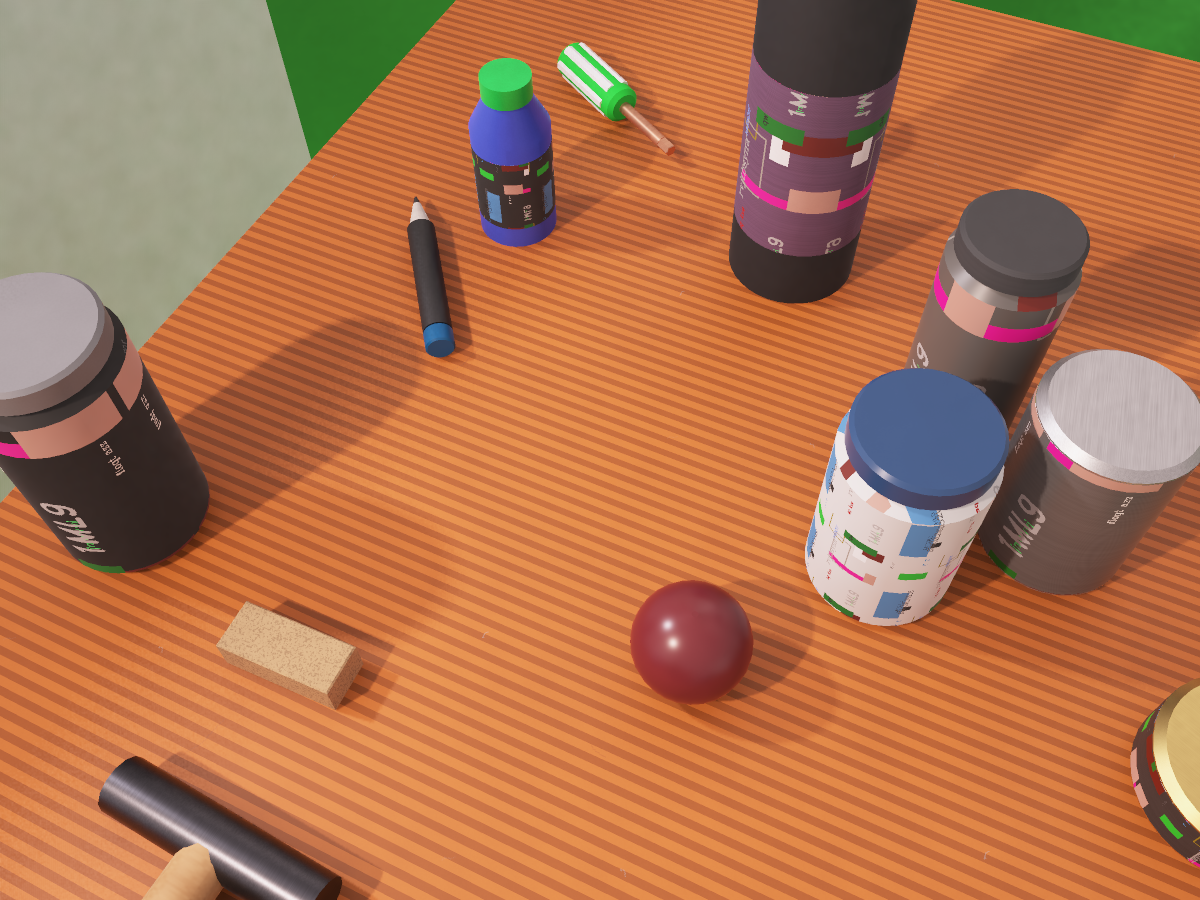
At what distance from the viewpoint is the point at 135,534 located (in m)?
0.547

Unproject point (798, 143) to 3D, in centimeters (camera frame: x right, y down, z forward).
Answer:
(10.2, -15.8, 58.0)

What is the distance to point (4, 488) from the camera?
3.568 feet

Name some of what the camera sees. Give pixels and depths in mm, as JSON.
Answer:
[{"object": "box", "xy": [290, 655], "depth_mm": 527}, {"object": "bottle", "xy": [512, 156], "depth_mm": 647}]

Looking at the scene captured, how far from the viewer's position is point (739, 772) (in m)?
0.514

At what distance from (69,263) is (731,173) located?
2.197ft

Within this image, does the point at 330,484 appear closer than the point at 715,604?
No

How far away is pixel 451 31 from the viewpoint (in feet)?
2.732

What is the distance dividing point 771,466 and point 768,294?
0.399 feet

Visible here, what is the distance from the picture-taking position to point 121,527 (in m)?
0.539

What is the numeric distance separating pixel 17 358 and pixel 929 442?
0.380 meters

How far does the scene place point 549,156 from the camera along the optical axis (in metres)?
0.666

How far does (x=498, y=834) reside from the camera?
500mm

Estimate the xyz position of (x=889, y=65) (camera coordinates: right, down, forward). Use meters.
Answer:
(0.141, -0.188, 0.549)

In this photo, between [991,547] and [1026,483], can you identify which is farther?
[991,547]

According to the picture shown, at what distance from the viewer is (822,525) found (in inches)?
20.73

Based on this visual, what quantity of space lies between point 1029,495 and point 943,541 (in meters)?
0.065
